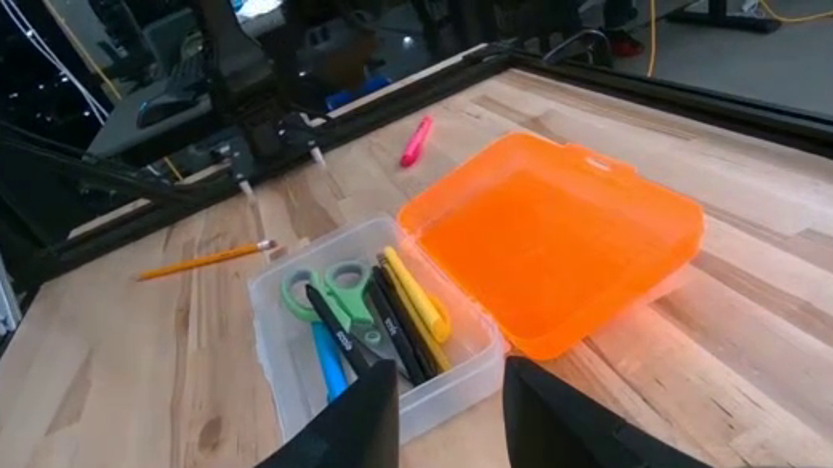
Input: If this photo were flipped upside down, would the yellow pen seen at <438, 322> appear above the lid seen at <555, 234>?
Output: yes
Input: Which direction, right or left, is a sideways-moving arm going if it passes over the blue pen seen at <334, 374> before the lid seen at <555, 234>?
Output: right
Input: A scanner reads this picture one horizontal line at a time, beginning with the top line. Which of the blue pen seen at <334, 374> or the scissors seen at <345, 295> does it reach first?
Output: the scissors
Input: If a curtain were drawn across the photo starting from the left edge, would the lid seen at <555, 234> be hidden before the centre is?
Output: no
